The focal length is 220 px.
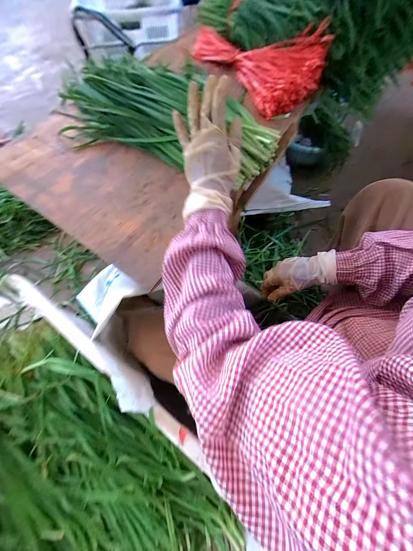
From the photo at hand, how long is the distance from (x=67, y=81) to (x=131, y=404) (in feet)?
2.194

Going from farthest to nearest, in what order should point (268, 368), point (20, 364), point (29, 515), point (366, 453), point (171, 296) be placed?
point (20, 364)
point (29, 515)
point (171, 296)
point (268, 368)
point (366, 453)

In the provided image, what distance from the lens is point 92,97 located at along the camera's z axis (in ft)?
1.437

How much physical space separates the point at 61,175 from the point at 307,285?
50.7 centimetres

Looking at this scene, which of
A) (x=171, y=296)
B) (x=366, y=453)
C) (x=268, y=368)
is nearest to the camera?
(x=366, y=453)

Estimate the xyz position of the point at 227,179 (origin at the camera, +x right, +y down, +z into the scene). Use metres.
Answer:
(0.029, -0.135, 0.302)

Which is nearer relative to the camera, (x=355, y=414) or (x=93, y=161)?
(x=355, y=414)

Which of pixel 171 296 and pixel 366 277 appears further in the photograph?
pixel 366 277

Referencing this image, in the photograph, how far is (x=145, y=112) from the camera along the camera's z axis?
38.7cm

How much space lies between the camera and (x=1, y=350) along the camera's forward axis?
44.8 centimetres

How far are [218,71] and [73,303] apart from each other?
81.8cm

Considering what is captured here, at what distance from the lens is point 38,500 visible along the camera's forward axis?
35.9cm

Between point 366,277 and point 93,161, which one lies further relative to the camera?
point 93,161

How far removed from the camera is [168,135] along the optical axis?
15.37 inches

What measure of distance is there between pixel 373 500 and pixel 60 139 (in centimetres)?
63.2

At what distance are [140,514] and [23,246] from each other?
3.034ft

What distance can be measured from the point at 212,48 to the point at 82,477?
0.911 meters

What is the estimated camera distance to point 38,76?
3.945 ft

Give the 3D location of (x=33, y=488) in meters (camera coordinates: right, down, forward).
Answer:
(-0.291, 0.358, 0.362)

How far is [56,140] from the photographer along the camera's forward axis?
17.39 inches

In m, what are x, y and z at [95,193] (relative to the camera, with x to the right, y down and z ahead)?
(-0.206, -0.152, 0.402)

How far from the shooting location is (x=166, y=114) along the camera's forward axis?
1.229 feet

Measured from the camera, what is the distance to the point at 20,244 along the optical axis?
0.836m
